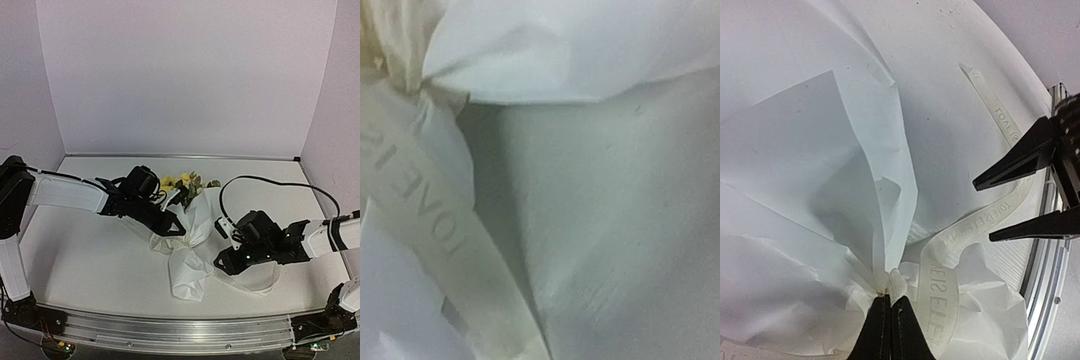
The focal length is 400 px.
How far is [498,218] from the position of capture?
156 millimetres

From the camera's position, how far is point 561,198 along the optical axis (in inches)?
5.98

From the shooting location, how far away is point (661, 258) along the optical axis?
13.8 centimetres

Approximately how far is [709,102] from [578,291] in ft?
0.292

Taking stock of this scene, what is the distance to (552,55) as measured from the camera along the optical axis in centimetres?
10.5

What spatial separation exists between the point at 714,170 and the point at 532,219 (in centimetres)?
7.2

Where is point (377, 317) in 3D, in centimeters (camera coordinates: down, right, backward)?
(3.6, -4.4, -9.6)

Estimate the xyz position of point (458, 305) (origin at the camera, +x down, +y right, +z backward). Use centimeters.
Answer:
(4.2, -2.8, -12.8)

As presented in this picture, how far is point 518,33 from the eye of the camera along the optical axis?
0.326ft

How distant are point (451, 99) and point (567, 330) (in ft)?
0.299

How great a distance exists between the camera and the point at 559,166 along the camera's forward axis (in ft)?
0.509

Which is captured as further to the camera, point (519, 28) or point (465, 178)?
point (465, 178)

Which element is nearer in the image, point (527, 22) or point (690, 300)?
point (527, 22)

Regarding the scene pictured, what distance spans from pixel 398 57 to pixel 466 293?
3.11 inches

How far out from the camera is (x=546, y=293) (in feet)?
0.476

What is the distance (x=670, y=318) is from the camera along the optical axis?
13.2 centimetres

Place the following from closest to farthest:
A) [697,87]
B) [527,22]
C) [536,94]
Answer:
[527,22] → [536,94] → [697,87]

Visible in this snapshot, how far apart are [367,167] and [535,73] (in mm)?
53

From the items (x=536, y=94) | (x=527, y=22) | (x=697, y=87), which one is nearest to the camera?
(x=527, y=22)

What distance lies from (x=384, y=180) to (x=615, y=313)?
91mm

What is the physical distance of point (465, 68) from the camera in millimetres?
112

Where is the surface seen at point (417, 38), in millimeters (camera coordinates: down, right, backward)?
(-41, -35, -107)

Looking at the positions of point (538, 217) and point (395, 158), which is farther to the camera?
point (538, 217)
